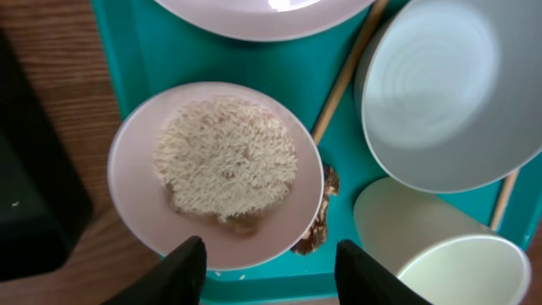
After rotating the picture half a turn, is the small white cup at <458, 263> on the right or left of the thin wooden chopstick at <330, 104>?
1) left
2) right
1)
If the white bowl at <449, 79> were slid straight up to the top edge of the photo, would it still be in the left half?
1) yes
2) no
2)
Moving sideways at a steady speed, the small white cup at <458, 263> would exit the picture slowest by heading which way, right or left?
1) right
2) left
2)
